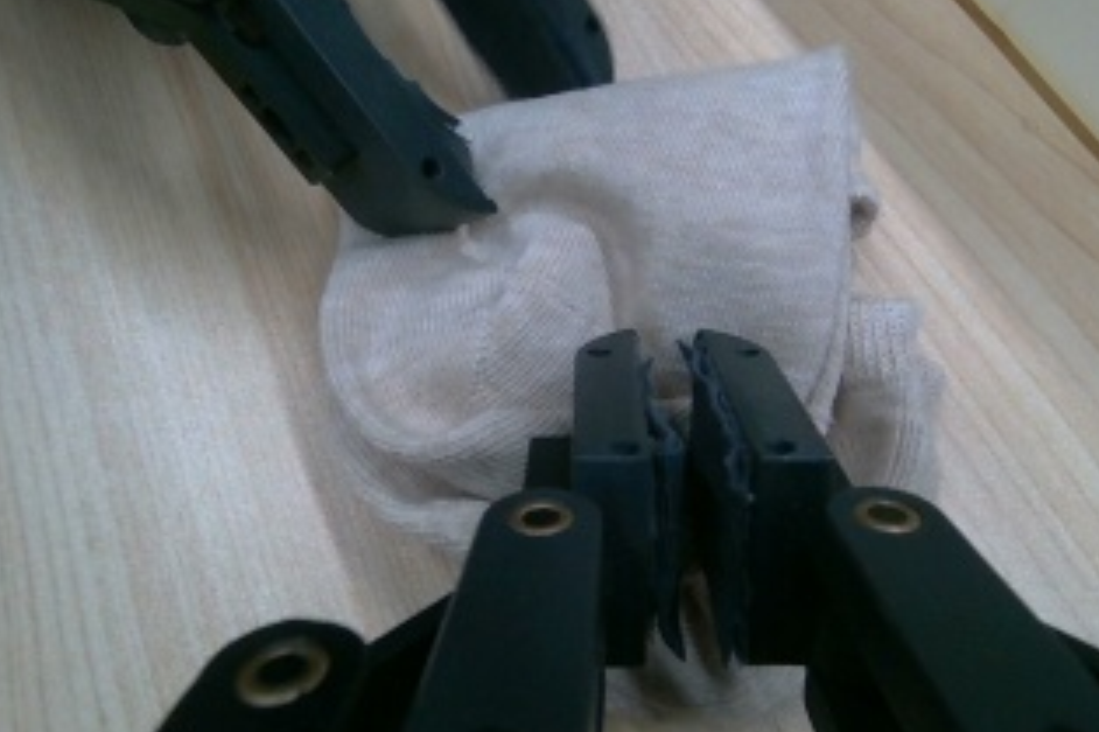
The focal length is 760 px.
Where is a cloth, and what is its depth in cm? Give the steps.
Position in the image: (680, 194)
Edge pixels: (325, 358), (847, 274)
Size in the image = sqrt((847 - 325)**2 + (358 - 274)**2) = 529 px
True size ~ 6.6 cm
Depth = focal length * true size / size in the image = 760 * 6.6 / 529 = 9.5 cm
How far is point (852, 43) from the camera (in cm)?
16.0
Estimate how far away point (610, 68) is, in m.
0.131
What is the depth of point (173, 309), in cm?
12.5
